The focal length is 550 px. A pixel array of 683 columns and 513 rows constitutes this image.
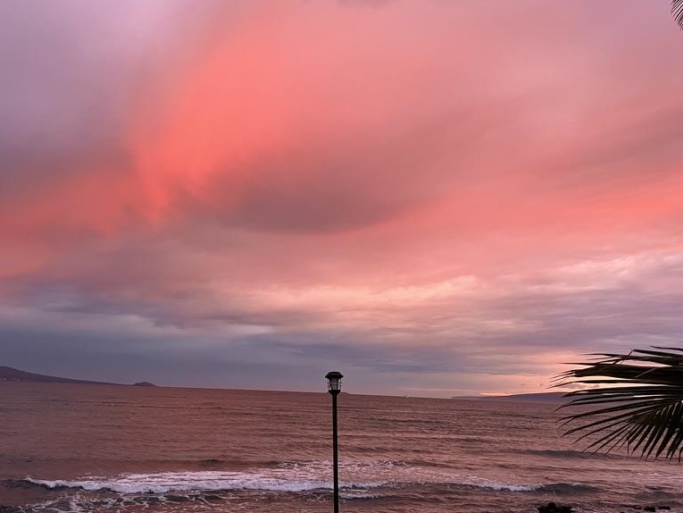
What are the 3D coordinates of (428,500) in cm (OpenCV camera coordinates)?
(553, 1558, 3610)

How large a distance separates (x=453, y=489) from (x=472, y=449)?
99.8 feet

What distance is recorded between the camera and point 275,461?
5143 cm

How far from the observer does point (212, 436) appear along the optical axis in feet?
228

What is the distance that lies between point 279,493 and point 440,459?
26345 mm

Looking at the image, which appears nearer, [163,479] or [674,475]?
[163,479]

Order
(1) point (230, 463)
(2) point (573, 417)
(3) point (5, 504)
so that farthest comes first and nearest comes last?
(1) point (230, 463)
(3) point (5, 504)
(2) point (573, 417)

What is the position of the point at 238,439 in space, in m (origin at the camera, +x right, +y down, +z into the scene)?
(-12.72, 22.45, 67.94)

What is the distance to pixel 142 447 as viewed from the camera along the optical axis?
5663 cm

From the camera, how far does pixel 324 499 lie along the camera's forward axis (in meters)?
34.7

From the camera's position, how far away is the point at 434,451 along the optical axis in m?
64.1

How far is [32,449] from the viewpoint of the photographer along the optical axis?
50.4m

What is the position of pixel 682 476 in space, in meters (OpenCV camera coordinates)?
(30.81, 19.96, 52.32)

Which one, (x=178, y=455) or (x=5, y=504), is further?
(x=178, y=455)

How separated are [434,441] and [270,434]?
874 inches

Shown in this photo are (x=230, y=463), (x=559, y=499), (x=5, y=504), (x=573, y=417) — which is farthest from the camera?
(x=230, y=463)

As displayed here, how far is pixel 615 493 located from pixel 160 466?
3538cm

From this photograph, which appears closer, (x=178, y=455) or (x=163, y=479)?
(x=163, y=479)

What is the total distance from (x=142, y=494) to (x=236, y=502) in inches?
247

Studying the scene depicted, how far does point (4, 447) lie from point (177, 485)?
24.7m

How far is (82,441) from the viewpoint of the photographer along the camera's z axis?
5860 cm

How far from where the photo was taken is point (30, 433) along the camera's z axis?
62752mm

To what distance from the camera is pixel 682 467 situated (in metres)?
59.6
